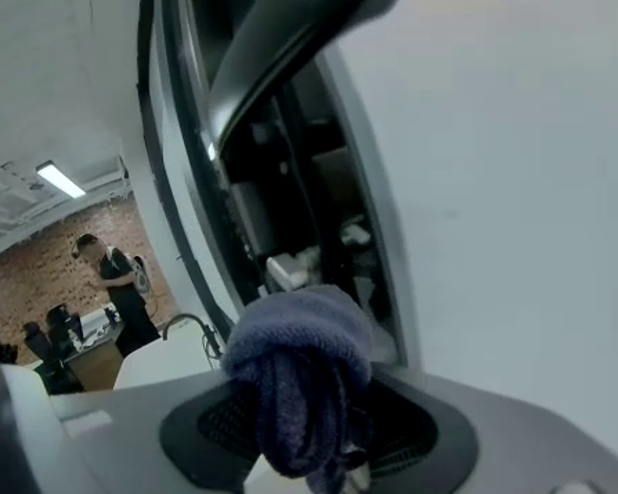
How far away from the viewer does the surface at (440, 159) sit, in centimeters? 8
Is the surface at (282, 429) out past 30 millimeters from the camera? yep
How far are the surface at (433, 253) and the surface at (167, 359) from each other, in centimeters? 185
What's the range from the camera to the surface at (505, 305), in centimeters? 7
